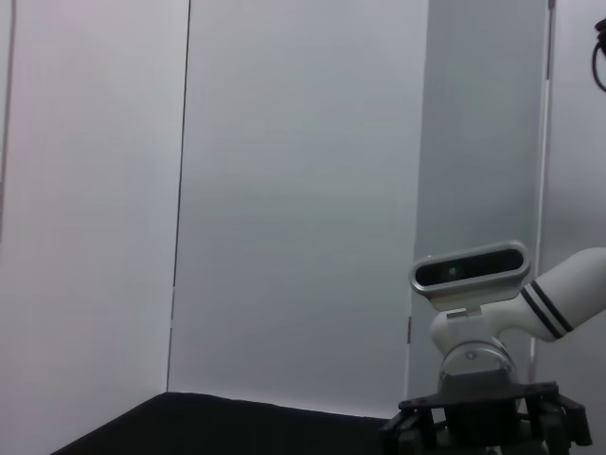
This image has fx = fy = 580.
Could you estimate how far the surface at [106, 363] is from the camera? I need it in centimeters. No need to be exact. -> about 79 cm
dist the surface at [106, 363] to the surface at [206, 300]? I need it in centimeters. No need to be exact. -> about 21 cm
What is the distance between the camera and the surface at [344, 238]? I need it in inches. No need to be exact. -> about 36 in
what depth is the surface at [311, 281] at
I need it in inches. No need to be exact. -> about 37 in
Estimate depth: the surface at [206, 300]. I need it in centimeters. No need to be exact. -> about 96 cm
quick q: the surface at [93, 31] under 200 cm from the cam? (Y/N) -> Y
